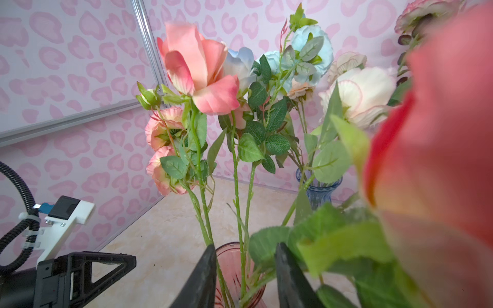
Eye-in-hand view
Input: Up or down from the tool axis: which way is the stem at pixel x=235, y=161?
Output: Down
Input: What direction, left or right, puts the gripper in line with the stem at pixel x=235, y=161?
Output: Left
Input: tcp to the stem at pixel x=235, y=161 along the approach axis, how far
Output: 15.0 centimetres
